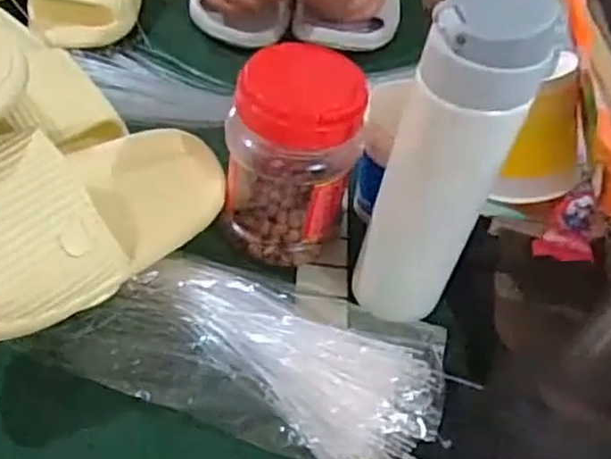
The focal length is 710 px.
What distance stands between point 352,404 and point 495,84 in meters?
0.193

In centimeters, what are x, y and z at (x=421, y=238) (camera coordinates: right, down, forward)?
(6.9, 0.8, 46.4)

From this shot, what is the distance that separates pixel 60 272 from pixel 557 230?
32.3 centimetres

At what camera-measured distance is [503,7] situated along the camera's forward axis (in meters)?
0.394

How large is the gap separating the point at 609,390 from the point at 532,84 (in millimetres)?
213

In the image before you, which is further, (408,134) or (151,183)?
(151,183)

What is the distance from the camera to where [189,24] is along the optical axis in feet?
2.643

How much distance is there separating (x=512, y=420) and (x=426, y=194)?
0.166 m

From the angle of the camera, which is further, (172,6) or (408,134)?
(172,6)

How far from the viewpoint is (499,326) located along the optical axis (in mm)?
563

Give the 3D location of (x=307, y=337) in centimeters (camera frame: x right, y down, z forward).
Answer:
(0.0, 6.9, 44.9)

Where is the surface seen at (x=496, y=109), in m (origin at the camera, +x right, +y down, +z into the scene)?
(0.099, -0.062, 0.419)

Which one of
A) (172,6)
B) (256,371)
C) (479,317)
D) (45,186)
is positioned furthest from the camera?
(172,6)

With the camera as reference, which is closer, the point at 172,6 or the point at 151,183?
the point at 151,183

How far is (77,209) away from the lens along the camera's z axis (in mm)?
424

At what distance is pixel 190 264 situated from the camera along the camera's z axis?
527 mm

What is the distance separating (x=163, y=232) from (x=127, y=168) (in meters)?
0.051

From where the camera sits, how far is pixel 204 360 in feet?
1.543

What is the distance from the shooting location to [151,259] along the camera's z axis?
500 mm

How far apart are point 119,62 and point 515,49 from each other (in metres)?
0.442

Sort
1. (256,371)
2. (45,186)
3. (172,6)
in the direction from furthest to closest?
(172,6)
(256,371)
(45,186)

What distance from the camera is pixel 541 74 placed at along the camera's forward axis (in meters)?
0.412

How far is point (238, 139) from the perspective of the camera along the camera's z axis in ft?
1.684
